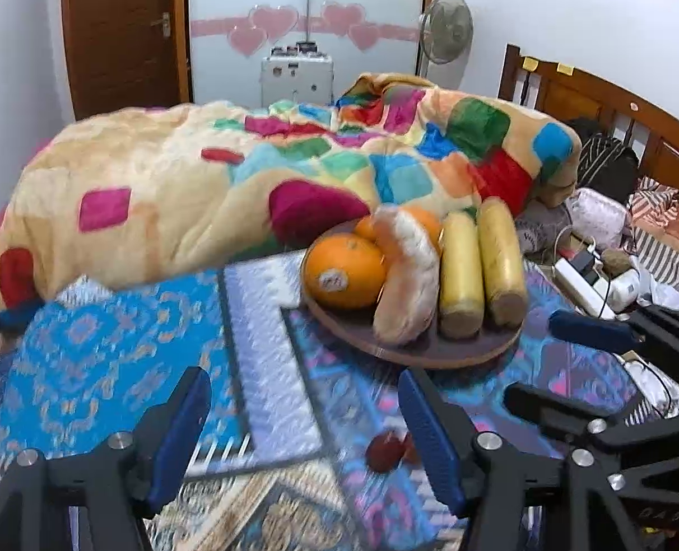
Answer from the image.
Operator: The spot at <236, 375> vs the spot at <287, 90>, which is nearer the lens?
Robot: spot at <236, 375>
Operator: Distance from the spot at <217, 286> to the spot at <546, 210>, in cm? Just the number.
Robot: 75.9
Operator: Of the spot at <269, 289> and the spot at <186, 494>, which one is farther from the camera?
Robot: spot at <269, 289>
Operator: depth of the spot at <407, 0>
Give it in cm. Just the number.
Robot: 164.9
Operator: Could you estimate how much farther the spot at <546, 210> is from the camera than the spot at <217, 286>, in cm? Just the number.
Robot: 42.0
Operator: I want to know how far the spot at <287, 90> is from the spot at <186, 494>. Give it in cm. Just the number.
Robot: 172.7
